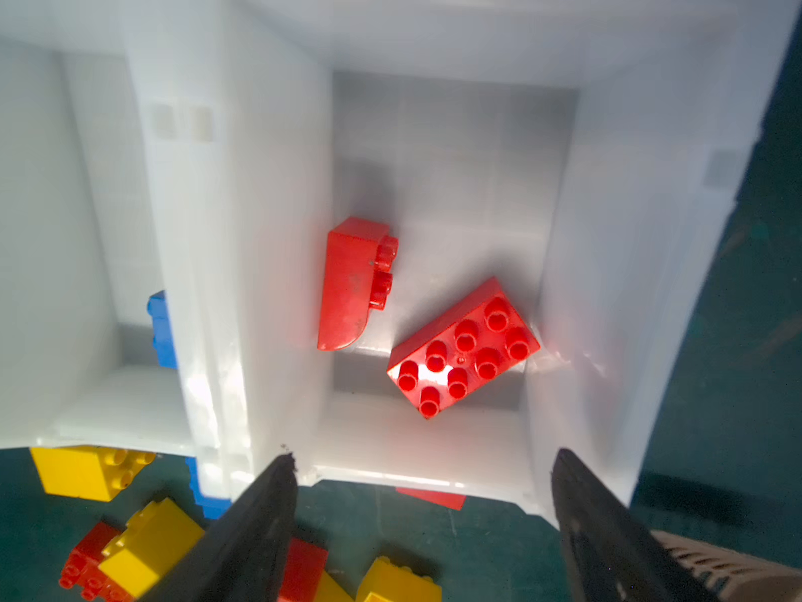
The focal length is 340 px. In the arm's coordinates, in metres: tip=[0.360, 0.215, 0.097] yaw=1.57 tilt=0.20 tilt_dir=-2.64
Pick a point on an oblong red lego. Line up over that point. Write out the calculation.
Oblong red lego: pixel (465, 347)
Where the gripper would land: (424, 359)
Gap right in the picture ≈ 0.018 m
Gap up in the picture ≈ 0.007 m
Picture right, in the arm's axes = (cos(yaw), sin(yaw)) = (cos(1.57), sin(1.57)) = (0.001, 1.000)
Picture up, in the arm's axes = (-sin(yaw), cos(yaw)) = (-1.000, 0.001)
Move = gap right · picture right + gap up · picture up = 0.018 · (0.001, 1.000) + 0.007 · (-1.000, 0.001) = (-0.007, 0.018) m
Target = tip + move = (0.360, 0.215) + (-0.007, 0.018) = (0.353, 0.233) m
Distance to move = √((-0.007)² + 0.018²) = 0.019 m
Lined up before the move (within 0.02 m)? 0.019 < 0.02, so yes
